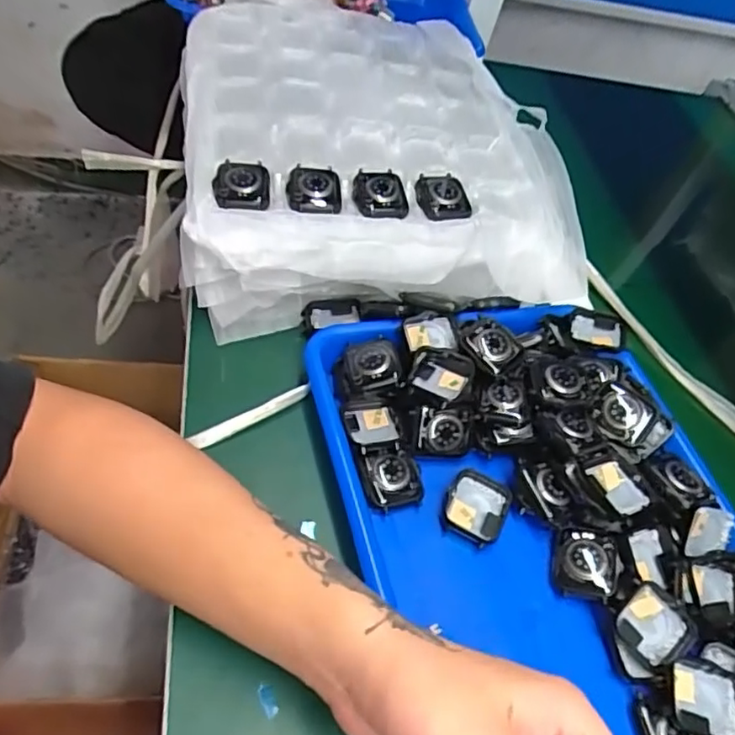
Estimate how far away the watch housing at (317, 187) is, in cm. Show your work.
Edges: (285, 190), (340, 190)
Actual size ≈ 4.1 cm
Apparent size = 340 - 285 = 55 px
Focal length ≈ 610 px
Distance = focal length · actual size / apparent size = 610 · 4.1 / 55 = 45.5 cm
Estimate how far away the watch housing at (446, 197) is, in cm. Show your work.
Edges: (416, 198), (468, 198)
Actual size ≈ 4.0 cm
Apparent size = 468 - 416 = 52 px
Distance = focal length · actual size / apparent size = 610 · 4.0 / 52 = 46.9 cm
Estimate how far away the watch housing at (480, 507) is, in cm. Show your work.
Edges: (446, 492), (504, 522)
Actual size ≈ 4.1 cm
Apparent size = √((504 - 446)² + (522 - 492)²) = 65 px
Distance = focal length · actual size / apparent size = 610 · 4.1 / 65 = 38.5 cm
